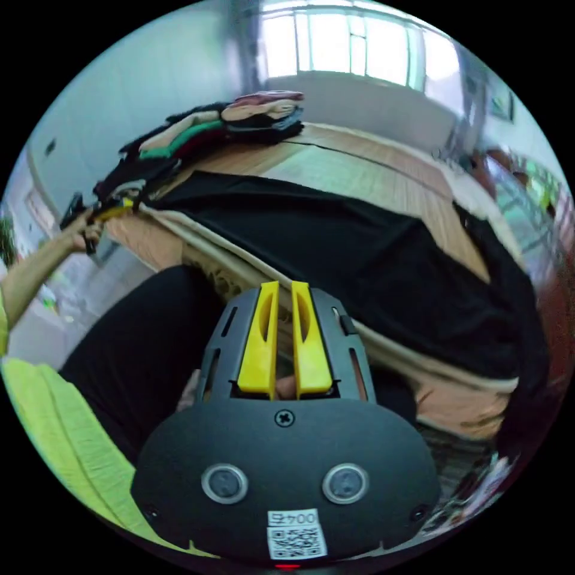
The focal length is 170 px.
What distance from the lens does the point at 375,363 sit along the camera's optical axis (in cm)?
25.0

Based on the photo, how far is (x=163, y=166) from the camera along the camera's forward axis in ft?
1.621

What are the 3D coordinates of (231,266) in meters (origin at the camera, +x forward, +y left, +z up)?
(0.315, 0.116, 0.053)

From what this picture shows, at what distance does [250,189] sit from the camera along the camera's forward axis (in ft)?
1.432

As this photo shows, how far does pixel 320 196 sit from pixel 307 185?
0.115 m

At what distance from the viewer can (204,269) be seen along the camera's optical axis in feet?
1.172

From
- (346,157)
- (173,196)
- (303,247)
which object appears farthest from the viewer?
(346,157)

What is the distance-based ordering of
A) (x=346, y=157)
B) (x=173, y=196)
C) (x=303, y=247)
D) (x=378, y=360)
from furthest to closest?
1. (x=346, y=157)
2. (x=173, y=196)
3. (x=303, y=247)
4. (x=378, y=360)

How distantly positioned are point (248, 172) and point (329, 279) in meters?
0.570

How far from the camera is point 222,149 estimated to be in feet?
2.543

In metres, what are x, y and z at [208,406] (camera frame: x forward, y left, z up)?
(0.046, 0.028, -0.039)

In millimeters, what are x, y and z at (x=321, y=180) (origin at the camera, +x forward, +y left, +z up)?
(506, -109, 395)

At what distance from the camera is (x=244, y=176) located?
0.476m

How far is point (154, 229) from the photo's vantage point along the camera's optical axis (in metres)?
0.416

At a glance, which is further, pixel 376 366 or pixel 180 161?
pixel 180 161

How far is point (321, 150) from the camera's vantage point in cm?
69.6

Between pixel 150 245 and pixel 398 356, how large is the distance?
722 mm

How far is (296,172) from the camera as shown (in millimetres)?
539

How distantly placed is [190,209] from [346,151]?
2.834 ft

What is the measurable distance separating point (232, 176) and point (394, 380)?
0.728 meters

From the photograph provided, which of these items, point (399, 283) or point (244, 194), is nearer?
point (399, 283)

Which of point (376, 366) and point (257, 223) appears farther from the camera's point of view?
point (257, 223)

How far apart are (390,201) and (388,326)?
1.544ft
